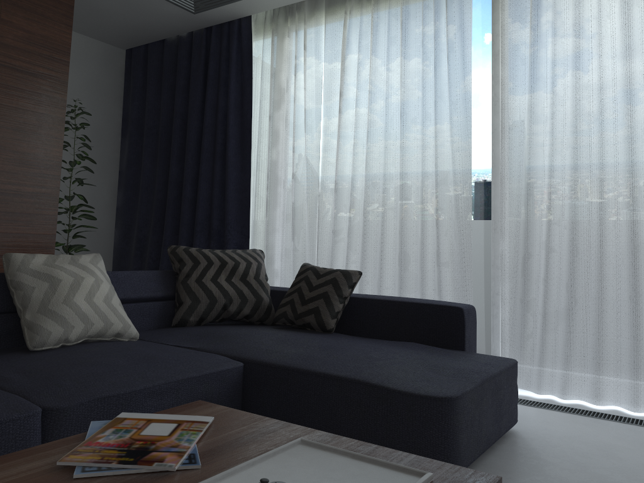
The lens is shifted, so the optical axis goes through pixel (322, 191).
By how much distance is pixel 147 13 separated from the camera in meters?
4.38

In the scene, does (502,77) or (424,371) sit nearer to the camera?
(424,371)

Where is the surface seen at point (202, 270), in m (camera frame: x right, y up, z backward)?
(-0.66, -0.44, -3.08)

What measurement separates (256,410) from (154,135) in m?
3.29

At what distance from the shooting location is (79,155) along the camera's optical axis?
430cm

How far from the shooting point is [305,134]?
404 cm

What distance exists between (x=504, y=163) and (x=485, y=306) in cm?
86

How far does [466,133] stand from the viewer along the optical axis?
11.1ft

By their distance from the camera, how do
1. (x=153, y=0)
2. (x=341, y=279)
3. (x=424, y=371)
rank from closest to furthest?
(x=424, y=371), (x=341, y=279), (x=153, y=0)

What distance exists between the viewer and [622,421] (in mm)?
2569

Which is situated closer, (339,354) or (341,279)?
(339,354)

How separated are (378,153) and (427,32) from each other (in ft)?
2.76

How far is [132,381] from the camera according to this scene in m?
1.83

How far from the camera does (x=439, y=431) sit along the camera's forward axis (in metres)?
1.79

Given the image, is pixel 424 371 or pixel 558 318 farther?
pixel 558 318

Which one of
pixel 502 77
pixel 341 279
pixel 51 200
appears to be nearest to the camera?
pixel 341 279

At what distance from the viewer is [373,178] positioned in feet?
12.2

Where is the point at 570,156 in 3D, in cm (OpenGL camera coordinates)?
(133, 19, -299)

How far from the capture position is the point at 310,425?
6.72ft

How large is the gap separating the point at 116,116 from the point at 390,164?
111 inches

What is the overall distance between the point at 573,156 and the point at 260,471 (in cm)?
251

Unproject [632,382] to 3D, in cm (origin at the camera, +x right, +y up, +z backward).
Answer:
(151, -93, -271)

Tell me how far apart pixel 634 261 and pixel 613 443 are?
0.90 m
